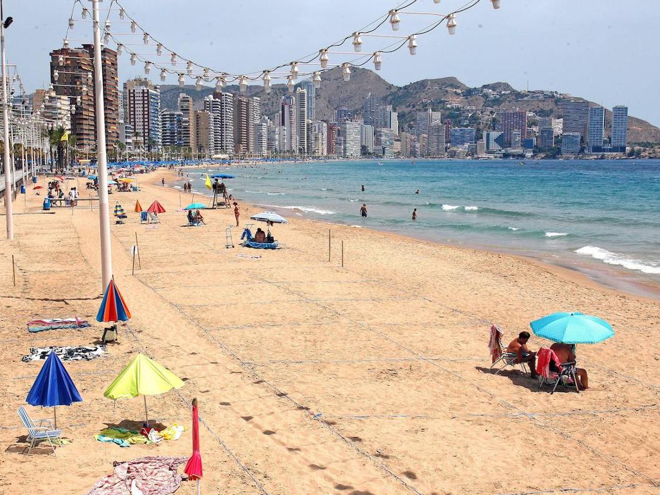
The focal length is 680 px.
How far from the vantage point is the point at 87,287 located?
1787cm

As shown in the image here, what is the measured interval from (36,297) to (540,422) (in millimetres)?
12463

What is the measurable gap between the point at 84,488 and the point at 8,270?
1490 centimetres

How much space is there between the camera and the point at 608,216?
50.7 metres

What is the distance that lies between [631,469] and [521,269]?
54.8 ft

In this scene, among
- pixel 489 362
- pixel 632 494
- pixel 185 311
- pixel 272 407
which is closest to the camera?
pixel 632 494

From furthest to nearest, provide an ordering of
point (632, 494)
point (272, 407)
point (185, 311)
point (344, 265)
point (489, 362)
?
point (344, 265), point (185, 311), point (489, 362), point (272, 407), point (632, 494)

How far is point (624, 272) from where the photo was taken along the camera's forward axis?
2582cm

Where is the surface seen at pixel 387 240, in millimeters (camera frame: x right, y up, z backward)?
(2754, 357, -32849)

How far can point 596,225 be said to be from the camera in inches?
1745

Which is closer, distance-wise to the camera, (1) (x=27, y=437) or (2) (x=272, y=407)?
(1) (x=27, y=437)

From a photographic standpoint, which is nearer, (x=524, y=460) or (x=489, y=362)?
(x=524, y=460)

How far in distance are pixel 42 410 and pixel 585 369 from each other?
9203 millimetres

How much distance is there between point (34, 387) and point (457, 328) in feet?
31.0

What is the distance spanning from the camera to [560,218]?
4961 centimetres

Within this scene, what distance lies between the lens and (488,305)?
1797 centimetres

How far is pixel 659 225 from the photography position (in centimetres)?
4483

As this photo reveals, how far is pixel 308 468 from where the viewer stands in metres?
8.07

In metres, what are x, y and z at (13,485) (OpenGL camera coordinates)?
(-3.44, -2.58, -7.22)

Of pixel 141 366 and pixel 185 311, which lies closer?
pixel 141 366

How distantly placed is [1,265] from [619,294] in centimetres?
1911

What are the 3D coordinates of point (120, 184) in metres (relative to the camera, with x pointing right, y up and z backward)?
(-21.25, 6.36, -67.98)

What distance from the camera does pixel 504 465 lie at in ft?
27.7
